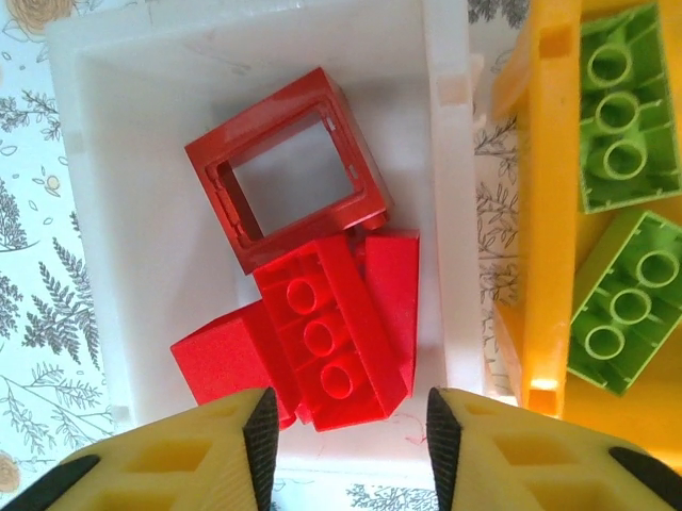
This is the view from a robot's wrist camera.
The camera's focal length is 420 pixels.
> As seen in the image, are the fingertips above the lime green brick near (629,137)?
No
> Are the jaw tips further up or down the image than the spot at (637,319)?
Down
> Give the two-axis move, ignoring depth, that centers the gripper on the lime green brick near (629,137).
Right: 3.7 in / up: 1.8 in
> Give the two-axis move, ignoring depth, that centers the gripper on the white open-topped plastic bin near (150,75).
Left: 2.6 in / up: 2.6 in
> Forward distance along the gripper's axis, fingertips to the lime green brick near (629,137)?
Approximately 3.0 in
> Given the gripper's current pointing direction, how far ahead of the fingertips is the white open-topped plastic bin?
Approximately 3.1 in
